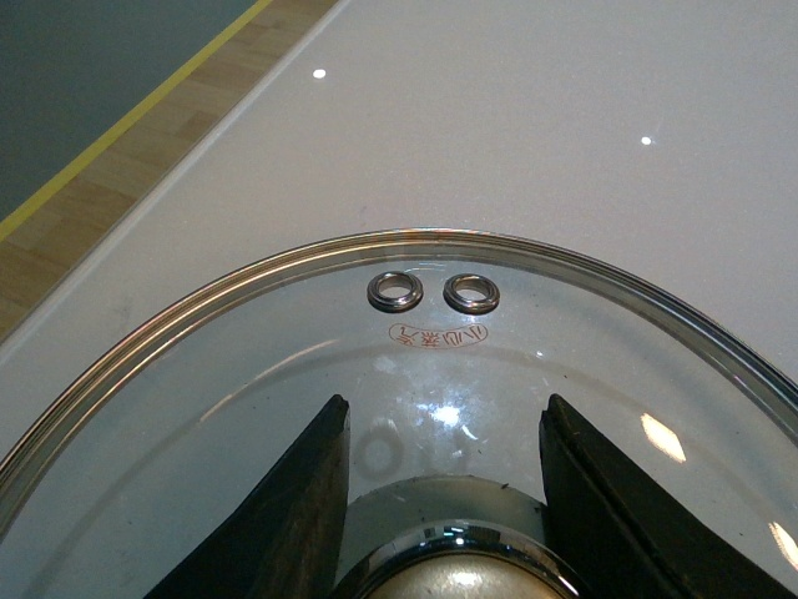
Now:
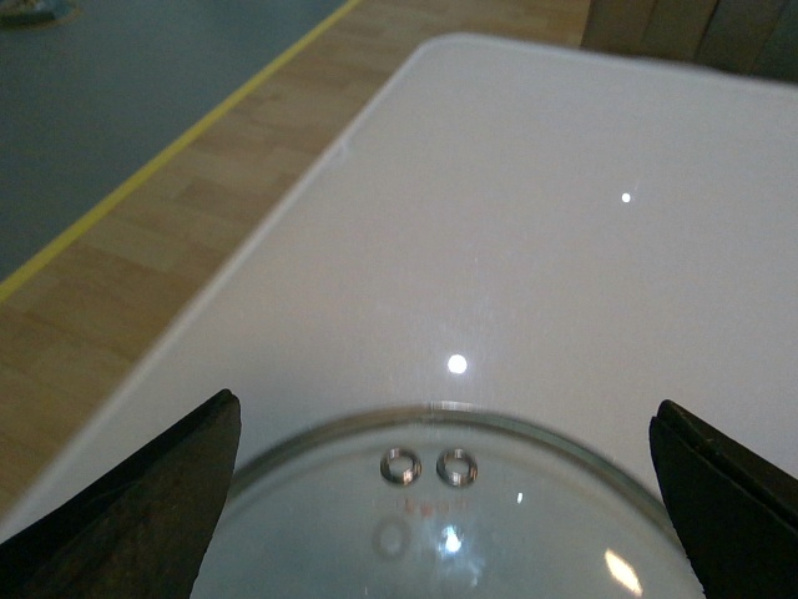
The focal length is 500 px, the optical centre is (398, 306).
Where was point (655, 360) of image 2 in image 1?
[701, 208]
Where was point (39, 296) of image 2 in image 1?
[41, 233]
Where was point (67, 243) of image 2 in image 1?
[68, 180]
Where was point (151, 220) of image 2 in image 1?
[152, 155]
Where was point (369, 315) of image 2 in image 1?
[366, 168]
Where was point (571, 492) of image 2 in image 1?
[603, 340]
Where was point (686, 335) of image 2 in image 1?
[738, 183]
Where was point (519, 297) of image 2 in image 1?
[540, 148]
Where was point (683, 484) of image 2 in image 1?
on the gripper
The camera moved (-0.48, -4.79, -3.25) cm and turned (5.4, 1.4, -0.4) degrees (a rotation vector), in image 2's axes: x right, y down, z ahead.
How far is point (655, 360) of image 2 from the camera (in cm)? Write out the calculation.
Same point in image 1: (701, 208)
Lens distortion: small
Without the rotation = (701, 208) rotated by (-5.4, -1.4, 0.4) degrees = (681, 259)
Parallax in y = 259 - 360 = -101 px
Pixels from centre = 259 - 306 = -47 px
Depth = (focal length * move down - pixels from centre * move ahead) / parallax = (500 * (-4.79) - (-47) * (-3.25)) / (-101) = (-2395 - 152.75) / (-101) = -2547.75 / (-101) = 25.2 cm
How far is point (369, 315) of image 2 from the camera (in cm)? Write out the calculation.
Same point in image 1: (366, 168)
Lens distortion: small
Without the rotation = (366, 168) rotated by (-5.4, -1.4, 0.4) degrees = (355, 217)
Parallax in y = 217 - 315 = -98 px
Pixels from centre = 217 - 306 = -89 px
Depth = (focal length * move down - pixels from centre * move ahead) / parallax = (500 * (-4.79) - (-89) * (-3.25)) / (-98) = (-2395 - 289.25) / (-98) = -2684.25 / (-98) = 27.4 cm
